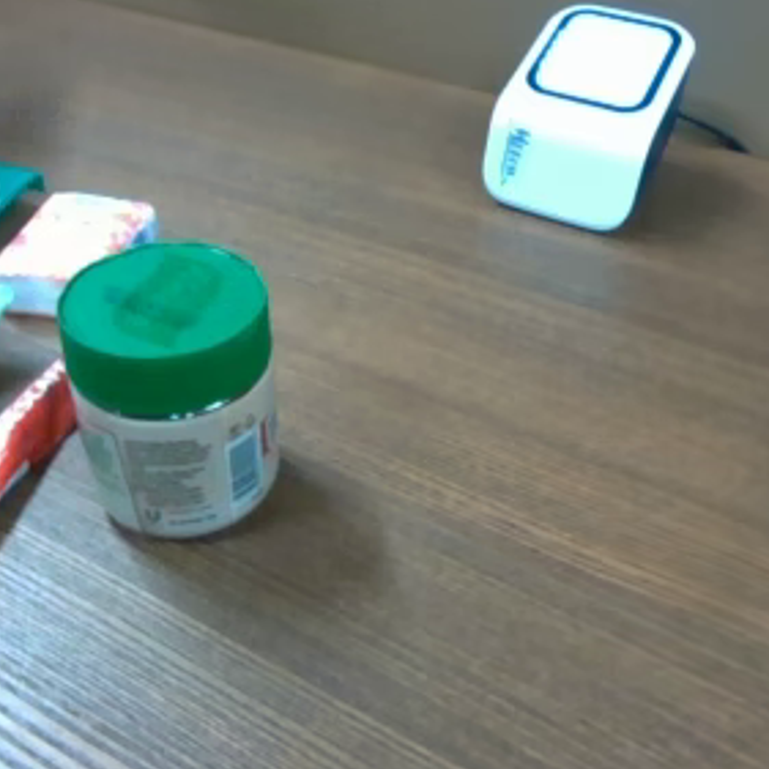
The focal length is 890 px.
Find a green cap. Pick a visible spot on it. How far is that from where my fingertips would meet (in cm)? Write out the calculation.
Where the fingertips would meet: at (416, 637), depth ≈ 9.5 cm
Green cap: at (162, 310), depth ≈ 27.4 cm
Ahead = object depth - fingertip depth = 27.4 - 9.5 = 17.9 cm
Right of the fingertips ≈ -7.9 cm
Down from the fingertips ≈ -3.5 cm
Total distance = √(ahead² + right² + down²) = √(17.9² + (-7.9)² + (-3.5)²) = 19.9 cm
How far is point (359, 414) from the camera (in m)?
0.366
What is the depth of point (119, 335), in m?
0.262
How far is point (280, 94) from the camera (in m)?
0.636
